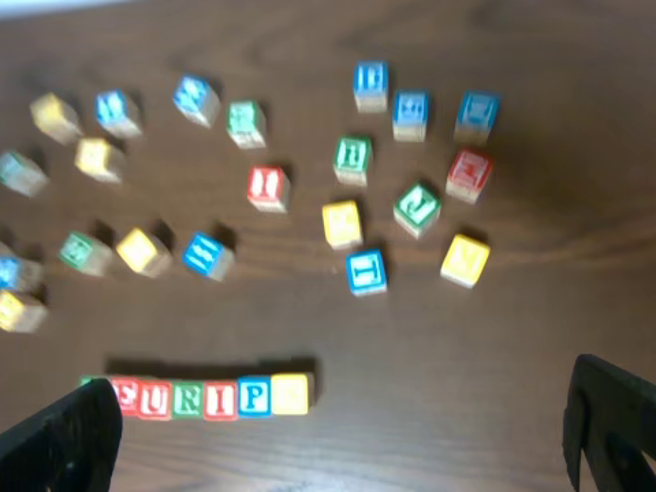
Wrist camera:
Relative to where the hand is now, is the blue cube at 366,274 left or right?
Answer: right
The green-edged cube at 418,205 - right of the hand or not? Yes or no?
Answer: yes
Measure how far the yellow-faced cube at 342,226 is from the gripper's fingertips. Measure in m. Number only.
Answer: 0.298
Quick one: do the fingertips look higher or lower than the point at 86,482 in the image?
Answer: higher
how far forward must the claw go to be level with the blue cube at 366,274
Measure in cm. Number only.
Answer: 25.9
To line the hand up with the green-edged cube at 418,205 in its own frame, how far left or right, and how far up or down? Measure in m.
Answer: 0.073 right and 0.057 down
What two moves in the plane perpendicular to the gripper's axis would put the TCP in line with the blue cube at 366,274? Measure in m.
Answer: 0.029 right and 0.107 down
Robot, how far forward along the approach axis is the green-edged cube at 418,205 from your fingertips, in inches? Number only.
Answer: 11.3
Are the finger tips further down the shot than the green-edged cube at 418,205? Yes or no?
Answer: yes
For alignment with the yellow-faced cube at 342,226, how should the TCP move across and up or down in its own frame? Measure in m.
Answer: 0.008 right and 0.076 down
